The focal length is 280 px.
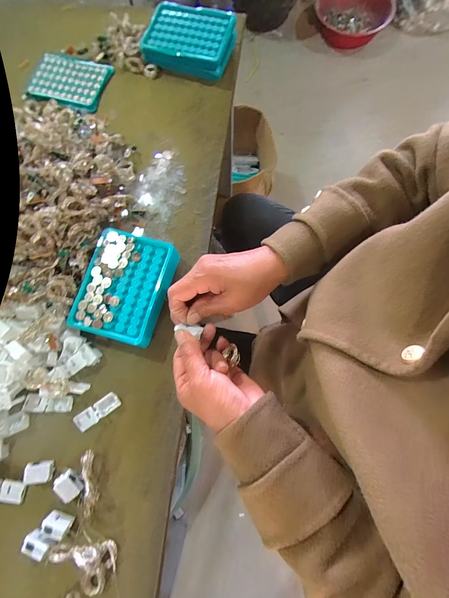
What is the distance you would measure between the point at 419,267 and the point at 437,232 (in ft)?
0.082

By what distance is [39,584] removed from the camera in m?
0.290

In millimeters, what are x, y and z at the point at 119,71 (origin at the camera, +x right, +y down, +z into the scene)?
(-170, -370, 455)

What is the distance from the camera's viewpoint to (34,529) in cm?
30.1

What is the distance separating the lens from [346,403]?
0.199 meters

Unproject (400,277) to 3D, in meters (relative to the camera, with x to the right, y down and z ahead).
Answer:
(0.133, -0.016, 0.211)

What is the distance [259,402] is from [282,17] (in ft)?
6.063

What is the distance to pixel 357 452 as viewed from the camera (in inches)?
6.96

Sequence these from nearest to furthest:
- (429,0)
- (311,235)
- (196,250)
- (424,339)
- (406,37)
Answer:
(424,339)
(311,235)
(196,250)
(429,0)
(406,37)

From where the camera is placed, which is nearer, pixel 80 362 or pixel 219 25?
pixel 80 362

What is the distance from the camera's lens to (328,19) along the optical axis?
4.337 ft

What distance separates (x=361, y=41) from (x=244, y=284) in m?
1.670

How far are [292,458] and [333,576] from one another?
8.1 centimetres

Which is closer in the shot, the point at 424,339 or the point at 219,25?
the point at 424,339

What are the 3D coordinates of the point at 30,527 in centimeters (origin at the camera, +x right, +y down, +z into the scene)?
(-21.2, 25.0, 30.5)

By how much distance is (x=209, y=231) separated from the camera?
0.389 meters

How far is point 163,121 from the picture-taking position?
426 millimetres

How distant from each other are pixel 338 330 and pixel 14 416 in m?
0.374

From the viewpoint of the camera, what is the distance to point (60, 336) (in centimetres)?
34.5

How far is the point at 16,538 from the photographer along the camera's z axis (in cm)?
30.4

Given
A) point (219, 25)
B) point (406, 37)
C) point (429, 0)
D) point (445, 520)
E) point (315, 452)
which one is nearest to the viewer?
point (445, 520)

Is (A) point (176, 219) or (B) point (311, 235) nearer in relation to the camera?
(B) point (311, 235)

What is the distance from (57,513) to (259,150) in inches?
44.54
